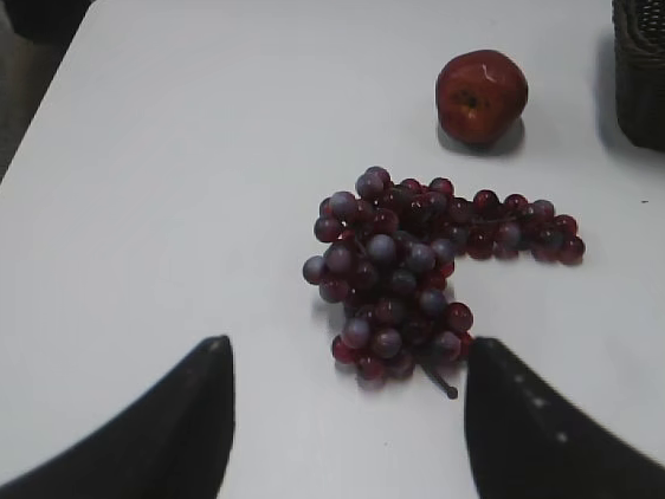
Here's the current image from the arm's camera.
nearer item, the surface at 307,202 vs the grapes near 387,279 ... the grapes near 387,279
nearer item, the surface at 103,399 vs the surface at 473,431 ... the surface at 473,431
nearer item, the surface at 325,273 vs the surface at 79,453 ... the surface at 79,453
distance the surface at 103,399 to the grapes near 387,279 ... 0.18 meters
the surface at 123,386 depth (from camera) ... 0.35 meters
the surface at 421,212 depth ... 0.37 meters
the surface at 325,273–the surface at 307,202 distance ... 0.11 meters
